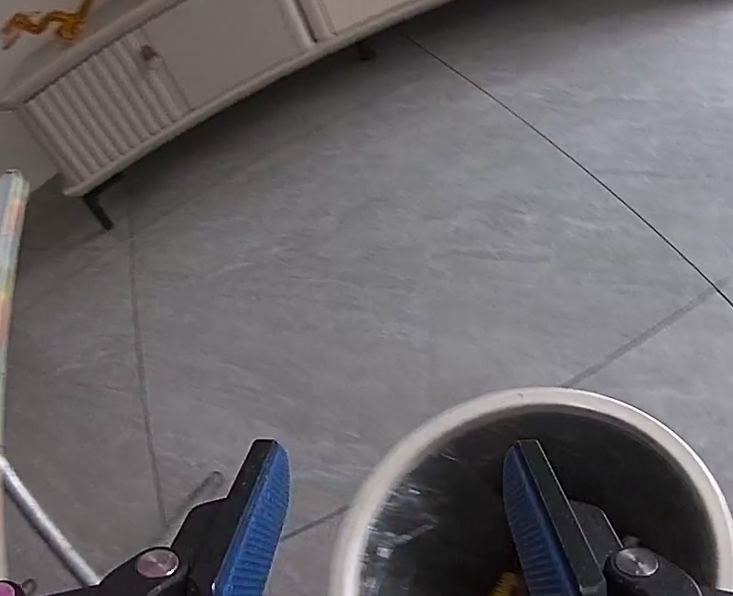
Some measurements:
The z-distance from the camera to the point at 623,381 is 24.3 inches.
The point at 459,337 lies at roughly 28.9 inches from the camera.
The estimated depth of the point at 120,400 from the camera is 34.2 inches.
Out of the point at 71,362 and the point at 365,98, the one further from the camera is the point at 365,98.
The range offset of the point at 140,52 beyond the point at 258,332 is 5.4 inches.
